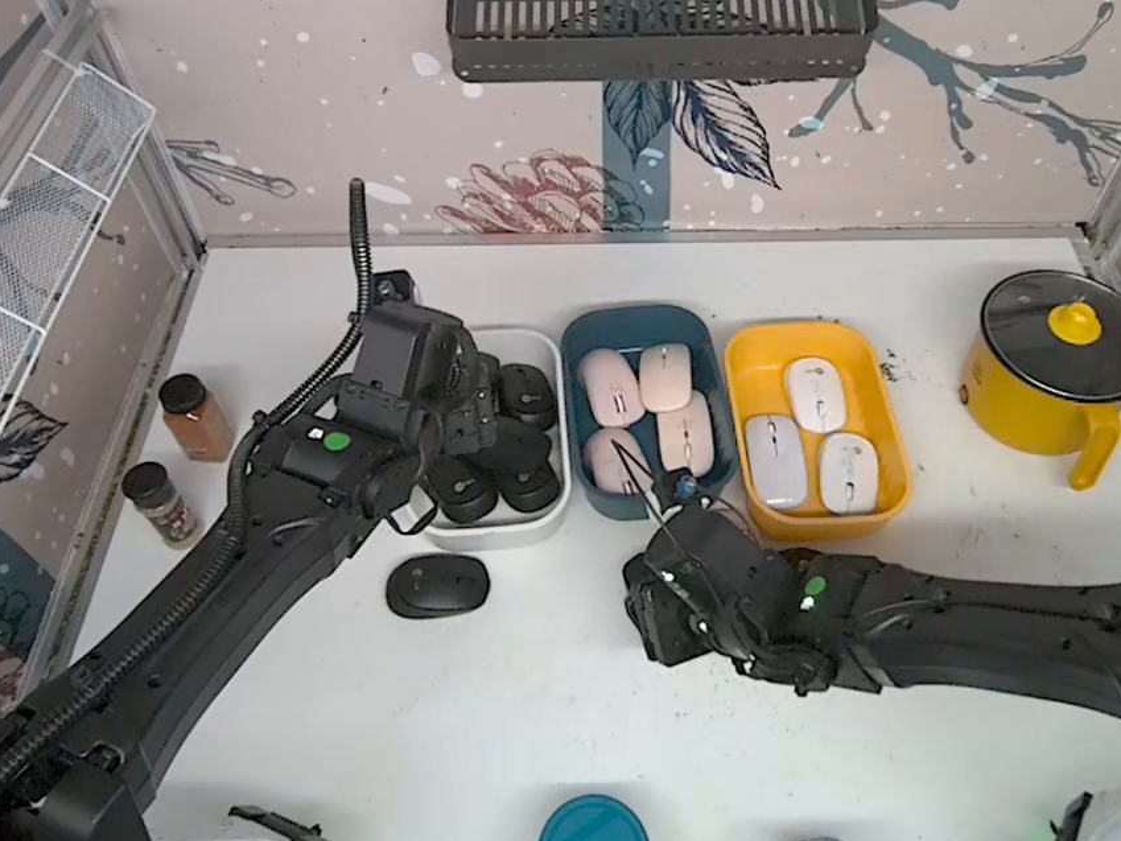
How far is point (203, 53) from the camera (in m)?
1.073
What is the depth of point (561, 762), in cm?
83.8
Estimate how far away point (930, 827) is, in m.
0.794
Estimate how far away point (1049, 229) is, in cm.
127.4
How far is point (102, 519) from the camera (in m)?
1.038
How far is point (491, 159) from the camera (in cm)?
119.6
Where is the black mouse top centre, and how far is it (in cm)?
(527, 482), 97.2 cm
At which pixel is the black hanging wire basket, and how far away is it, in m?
(614, 9), 1.069 m
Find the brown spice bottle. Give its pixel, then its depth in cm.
(203, 425), 97.8 cm
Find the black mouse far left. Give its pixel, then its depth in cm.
(419, 585), 90.4 cm
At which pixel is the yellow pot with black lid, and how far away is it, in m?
(1051, 362), 0.960 m
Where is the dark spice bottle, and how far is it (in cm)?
(143, 483), 89.3 cm
